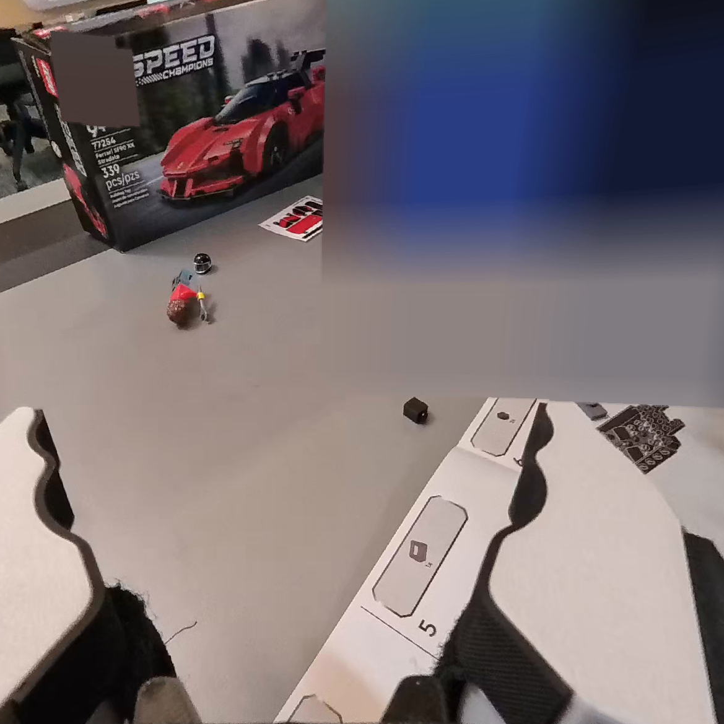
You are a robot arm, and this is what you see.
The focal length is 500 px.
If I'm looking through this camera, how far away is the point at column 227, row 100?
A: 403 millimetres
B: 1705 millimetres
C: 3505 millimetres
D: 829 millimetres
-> A
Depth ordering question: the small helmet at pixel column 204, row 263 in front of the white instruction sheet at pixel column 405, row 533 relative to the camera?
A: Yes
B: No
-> B
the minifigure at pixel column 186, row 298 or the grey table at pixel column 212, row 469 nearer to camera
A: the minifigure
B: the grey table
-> B
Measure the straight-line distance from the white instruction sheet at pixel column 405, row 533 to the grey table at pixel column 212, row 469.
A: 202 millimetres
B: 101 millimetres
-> B
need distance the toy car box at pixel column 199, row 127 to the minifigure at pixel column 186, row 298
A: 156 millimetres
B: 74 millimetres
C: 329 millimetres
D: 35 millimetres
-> A
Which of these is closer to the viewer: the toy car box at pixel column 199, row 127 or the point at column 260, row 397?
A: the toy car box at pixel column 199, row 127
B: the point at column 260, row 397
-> B
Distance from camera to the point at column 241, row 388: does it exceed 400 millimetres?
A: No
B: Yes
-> A
